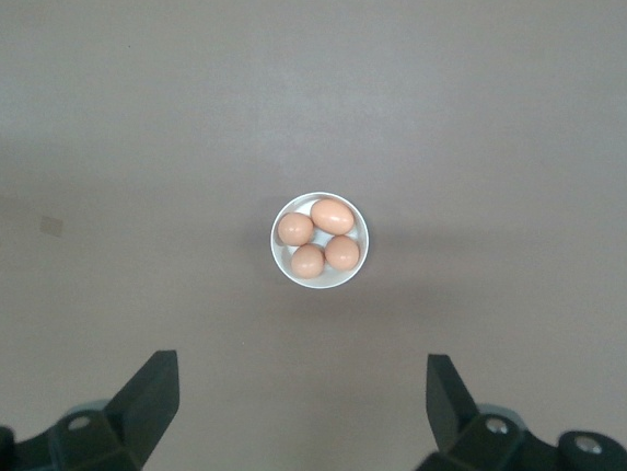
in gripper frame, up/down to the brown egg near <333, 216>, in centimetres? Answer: 1.1 up
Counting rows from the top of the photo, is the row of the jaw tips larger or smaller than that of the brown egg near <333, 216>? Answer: larger
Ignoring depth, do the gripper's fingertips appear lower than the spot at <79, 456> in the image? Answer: no
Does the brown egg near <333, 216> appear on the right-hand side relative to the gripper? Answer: yes
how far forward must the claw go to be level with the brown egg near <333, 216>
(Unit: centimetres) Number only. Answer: 35.6
